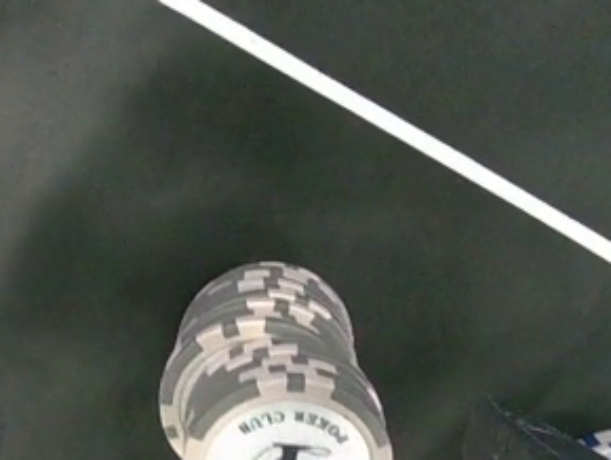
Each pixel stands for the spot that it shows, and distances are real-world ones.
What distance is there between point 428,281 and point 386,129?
0.124ft

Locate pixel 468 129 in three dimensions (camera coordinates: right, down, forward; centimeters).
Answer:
(3.5, -2.1, 18.6)

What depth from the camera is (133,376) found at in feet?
0.654

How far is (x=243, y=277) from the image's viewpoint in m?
0.183

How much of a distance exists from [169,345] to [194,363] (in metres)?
0.037

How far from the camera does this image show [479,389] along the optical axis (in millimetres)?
207

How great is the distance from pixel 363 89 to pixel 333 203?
0.084 ft

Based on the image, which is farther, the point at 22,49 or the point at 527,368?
the point at 527,368

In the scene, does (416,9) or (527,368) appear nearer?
(416,9)

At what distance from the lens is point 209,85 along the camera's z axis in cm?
17.8

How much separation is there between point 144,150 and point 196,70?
0.021 metres

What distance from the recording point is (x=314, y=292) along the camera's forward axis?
183 millimetres

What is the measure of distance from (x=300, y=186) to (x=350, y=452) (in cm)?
6.3

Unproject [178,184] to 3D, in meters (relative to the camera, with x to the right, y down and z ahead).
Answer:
(-0.028, -0.010, 0.185)

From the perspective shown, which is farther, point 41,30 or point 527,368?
point 527,368

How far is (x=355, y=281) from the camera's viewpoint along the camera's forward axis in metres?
0.195

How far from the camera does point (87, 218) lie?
0.185 m

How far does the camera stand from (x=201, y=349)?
0.533 feet

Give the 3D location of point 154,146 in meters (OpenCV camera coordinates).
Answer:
(-0.033, -0.018, 0.181)

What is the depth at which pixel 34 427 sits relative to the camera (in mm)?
202
